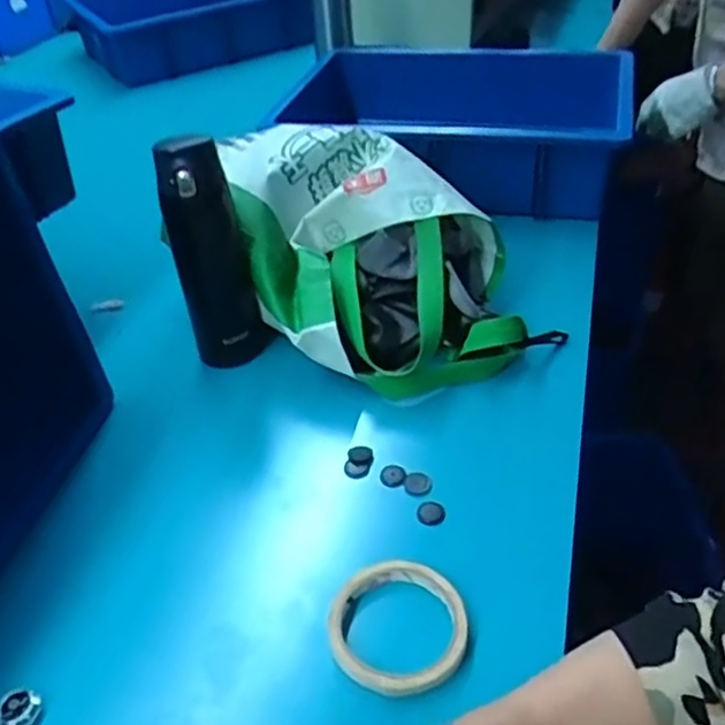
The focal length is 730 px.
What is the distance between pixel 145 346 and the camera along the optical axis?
0.741 m

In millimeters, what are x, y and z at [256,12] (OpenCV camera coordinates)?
(-184, -605, 1267)

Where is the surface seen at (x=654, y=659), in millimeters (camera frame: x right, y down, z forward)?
(162, 165, 407)

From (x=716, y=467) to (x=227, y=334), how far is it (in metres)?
1.011

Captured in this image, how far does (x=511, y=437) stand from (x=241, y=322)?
0.277 meters

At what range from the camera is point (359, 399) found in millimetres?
682

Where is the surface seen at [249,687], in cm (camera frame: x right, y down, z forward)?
(-7.3, 20.8, 46.9)

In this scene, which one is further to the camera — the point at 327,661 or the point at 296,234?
the point at 296,234

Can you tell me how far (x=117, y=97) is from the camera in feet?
4.470

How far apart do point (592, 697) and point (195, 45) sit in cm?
119.5

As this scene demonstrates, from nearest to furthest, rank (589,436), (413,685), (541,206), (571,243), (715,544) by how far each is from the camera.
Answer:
1. (413,685)
2. (571,243)
3. (541,206)
4. (589,436)
5. (715,544)

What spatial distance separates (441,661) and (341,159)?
1.545 feet

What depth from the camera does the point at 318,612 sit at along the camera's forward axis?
50.0 cm

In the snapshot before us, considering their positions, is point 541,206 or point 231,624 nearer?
point 231,624

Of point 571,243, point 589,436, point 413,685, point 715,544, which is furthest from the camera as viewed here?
point 715,544

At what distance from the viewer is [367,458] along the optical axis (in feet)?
1.995

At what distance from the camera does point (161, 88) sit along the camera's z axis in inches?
52.27

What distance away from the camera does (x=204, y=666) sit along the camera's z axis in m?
0.480

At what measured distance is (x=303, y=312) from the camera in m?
0.660

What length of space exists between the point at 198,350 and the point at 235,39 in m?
0.786

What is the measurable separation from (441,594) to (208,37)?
1.080 metres

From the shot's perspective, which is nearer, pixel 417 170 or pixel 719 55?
pixel 417 170

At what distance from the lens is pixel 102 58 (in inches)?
52.08
